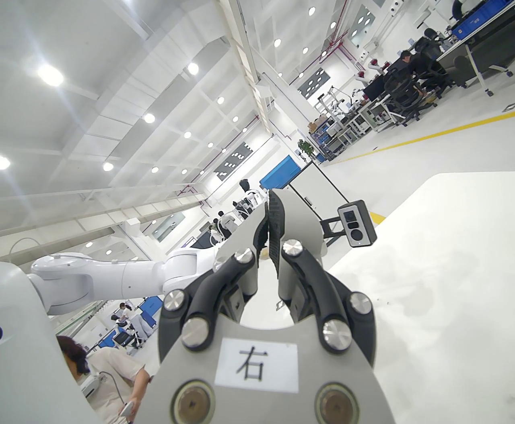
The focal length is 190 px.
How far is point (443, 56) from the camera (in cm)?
266.3
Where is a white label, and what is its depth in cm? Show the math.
Position in the image: (247, 364)
Edges: (218, 362), (297, 369)
Size in the image = sqrt((297 - 218)^2 + (369 - 362)^2) = 79 px
Real size ≈ 2.1 cm
Depth = focal length * real size / size in the image = 190 * 2.1 / 79 = 5.1 cm
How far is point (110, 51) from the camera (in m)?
2.552
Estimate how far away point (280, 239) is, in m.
0.102
